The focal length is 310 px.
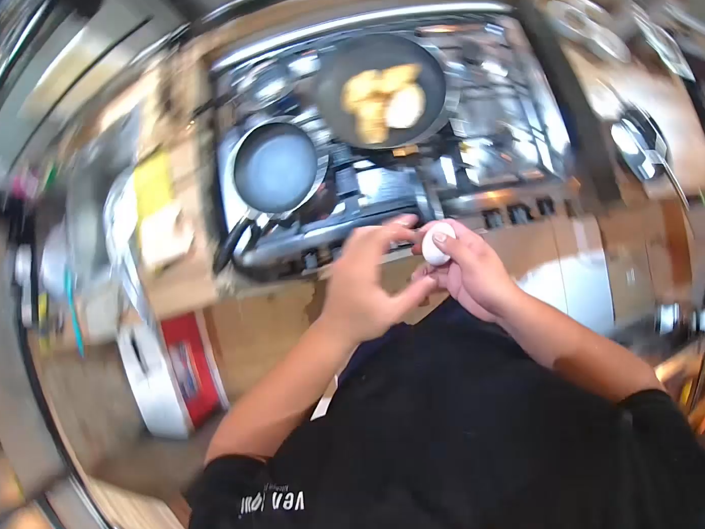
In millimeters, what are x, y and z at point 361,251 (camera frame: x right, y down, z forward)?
(10, -15, 356)

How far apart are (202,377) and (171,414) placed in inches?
12.63

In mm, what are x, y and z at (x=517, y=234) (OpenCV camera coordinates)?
(776, -147, 1332)

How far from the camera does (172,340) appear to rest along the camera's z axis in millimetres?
1277

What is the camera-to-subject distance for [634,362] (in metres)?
0.259

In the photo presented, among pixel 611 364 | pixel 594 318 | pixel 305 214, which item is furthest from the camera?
pixel 594 318

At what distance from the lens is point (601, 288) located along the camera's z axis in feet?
4.119

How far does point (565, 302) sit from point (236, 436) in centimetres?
156.0

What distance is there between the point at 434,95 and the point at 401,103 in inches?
2.62

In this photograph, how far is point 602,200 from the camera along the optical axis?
0.568 m

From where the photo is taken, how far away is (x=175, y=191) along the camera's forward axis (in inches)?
23.63

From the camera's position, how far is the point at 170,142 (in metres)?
0.604

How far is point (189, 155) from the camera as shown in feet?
2.012

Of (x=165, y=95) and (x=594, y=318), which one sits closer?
(x=165, y=95)

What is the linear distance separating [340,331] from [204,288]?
0.374 metres

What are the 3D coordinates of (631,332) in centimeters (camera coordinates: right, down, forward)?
(151.2, 36.6, 117.0)

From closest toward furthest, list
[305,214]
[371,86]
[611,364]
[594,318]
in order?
[611,364]
[371,86]
[305,214]
[594,318]

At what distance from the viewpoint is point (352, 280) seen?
1.177 feet

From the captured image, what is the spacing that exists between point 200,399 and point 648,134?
1949mm

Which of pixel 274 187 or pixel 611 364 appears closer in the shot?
pixel 611 364

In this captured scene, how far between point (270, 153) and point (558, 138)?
63.4 cm

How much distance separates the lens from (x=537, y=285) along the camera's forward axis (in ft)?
4.403

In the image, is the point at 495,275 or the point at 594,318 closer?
the point at 495,275
